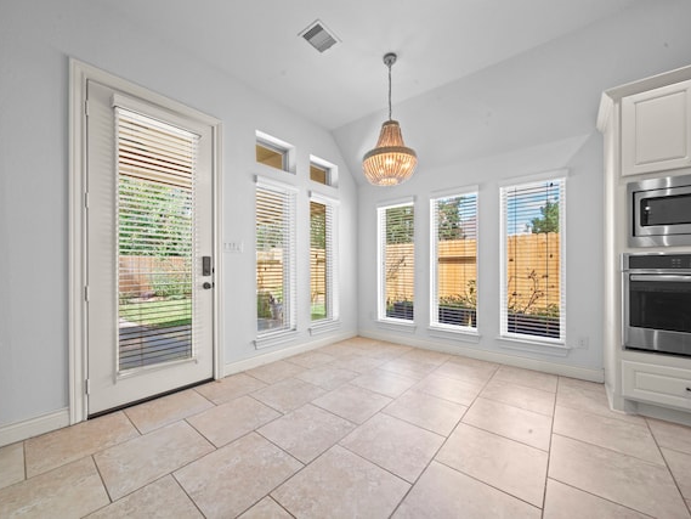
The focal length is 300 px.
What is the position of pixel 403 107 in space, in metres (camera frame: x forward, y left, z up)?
(3.66, -0.70, 1.85)

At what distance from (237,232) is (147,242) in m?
0.87

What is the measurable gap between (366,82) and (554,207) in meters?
2.47

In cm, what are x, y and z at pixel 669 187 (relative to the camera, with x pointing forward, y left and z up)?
(226, -234, 52)

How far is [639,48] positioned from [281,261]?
3.80 meters

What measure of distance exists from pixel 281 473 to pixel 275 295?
7.23 ft

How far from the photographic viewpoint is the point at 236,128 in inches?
123

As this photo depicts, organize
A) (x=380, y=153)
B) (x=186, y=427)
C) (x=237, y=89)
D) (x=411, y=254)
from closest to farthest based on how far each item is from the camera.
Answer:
1. (x=186, y=427)
2. (x=380, y=153)
3. (x=237, y=89)
4. (x=411, y=254)

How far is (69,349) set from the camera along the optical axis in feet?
6.64

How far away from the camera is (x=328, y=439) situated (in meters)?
1.96

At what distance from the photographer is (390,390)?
9.07 ft

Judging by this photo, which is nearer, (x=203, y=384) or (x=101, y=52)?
(x=101, y=52)

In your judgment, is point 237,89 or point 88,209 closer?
point 88,209

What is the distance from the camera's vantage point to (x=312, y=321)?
4115mm

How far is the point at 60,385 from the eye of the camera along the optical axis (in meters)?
2.00

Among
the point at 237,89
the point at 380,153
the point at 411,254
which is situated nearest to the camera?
the point at 380,153

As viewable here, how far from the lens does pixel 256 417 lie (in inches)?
87.0

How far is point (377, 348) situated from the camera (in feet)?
13.7

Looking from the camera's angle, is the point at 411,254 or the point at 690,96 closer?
the point at 690,96

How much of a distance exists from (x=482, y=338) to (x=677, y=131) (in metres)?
2.52

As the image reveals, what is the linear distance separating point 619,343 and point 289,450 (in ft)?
8.61

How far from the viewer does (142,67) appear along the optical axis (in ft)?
7.94

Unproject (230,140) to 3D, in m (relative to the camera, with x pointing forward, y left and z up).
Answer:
(3.07, 1.23, 1.25)
